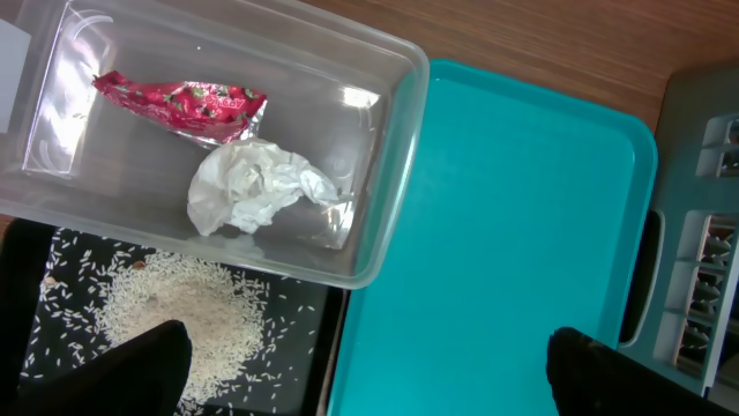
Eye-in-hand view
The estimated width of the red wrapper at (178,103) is four centimetres.
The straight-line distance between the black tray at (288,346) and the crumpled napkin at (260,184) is sixteen centimetres.
